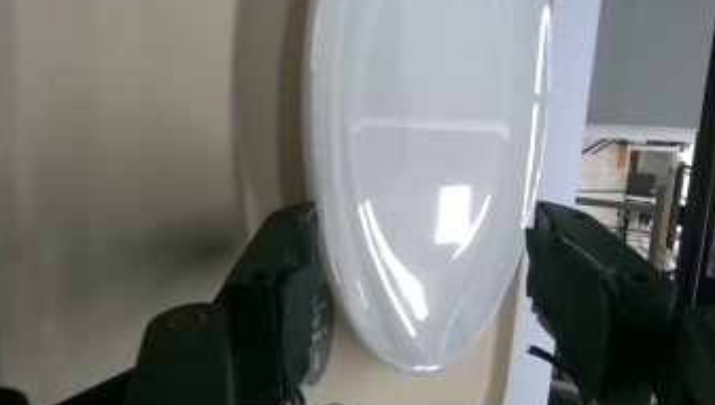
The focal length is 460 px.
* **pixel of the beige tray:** (x=96, y=170)
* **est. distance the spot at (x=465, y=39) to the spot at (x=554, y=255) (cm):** 12.7
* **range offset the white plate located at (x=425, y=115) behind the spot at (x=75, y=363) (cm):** 8.9
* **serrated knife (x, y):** Serrated knife not found.
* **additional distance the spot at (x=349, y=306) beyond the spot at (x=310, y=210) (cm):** 3.6
